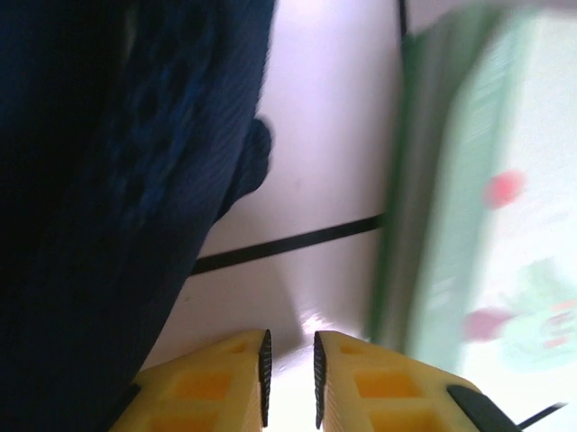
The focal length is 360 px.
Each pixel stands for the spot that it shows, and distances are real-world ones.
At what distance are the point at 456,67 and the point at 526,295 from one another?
9.6 centimetres

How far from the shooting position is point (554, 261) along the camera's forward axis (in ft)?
0.454

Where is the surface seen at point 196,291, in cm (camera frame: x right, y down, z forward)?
(-2.2, 1.8, 8.7)

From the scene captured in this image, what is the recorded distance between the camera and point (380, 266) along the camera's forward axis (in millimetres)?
107

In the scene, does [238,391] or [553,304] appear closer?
[238,391]

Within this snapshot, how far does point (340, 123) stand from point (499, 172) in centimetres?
6.3

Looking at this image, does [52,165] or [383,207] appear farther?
[383,207]

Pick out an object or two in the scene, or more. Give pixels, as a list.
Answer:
- navy backpack [107, 180]
- book [478, 198]

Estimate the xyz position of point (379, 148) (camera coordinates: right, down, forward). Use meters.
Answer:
(0.026, -0.020, 0.101)

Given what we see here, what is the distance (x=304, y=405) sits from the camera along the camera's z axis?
10.4 centimetres

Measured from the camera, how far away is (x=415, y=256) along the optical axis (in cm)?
10.6

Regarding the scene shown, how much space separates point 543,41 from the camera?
11.7cm

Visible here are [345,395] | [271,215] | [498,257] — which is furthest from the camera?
[498,257]

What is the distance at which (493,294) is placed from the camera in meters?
0.128

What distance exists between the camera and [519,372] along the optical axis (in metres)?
0.141

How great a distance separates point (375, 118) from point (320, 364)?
2.60 inches

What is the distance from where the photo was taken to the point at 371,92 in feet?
0.319
